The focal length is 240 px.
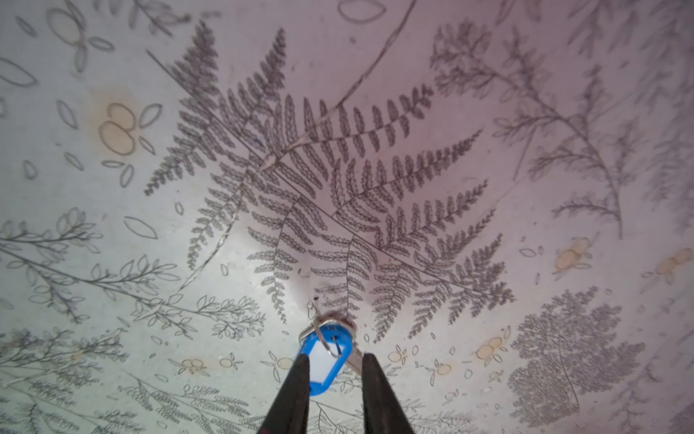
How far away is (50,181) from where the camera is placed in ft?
0.239

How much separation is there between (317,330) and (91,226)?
90 mm

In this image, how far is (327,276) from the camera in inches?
3.94

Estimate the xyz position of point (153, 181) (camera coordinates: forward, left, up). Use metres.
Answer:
(0.076, 0.058, 0.014)

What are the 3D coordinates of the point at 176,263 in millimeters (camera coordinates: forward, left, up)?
(89, 59, -12)

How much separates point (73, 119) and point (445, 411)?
22.0cm

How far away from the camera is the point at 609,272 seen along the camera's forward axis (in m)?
0.118

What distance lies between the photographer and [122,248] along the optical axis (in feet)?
0.278

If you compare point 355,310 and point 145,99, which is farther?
point 355,310

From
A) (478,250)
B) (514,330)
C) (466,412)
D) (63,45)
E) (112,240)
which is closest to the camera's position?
(63,45)

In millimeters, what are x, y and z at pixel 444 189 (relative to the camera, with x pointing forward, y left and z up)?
(89, -40, 13)

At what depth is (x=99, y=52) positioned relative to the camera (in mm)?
62

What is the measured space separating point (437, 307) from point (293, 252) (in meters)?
0.073

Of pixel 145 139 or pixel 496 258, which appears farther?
pixel 496 258

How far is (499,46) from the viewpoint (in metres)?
0.071

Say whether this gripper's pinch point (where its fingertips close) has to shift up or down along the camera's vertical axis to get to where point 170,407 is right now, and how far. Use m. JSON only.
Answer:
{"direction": "down", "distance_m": 0.035}

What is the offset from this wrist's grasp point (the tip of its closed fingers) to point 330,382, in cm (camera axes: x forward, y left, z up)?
(3.0, 0.3, -2.3)

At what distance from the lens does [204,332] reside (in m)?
0.105

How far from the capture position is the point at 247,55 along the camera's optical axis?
6.5 centimetres

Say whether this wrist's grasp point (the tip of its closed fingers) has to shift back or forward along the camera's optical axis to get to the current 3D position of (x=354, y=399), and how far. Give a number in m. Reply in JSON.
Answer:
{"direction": "forward", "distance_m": 0.046}

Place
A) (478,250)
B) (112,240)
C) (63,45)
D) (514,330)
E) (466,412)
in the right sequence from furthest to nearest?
(466,412)
(514,330)
(478,250)
(112,240)
(63,45)

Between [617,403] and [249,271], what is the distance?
0.281 meters

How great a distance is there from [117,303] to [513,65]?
0.520ft

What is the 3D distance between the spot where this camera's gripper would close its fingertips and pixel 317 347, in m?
0.025

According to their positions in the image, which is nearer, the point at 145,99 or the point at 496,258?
the point at 145,99

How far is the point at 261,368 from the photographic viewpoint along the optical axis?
119 millimetres

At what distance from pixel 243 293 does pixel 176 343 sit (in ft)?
0.130
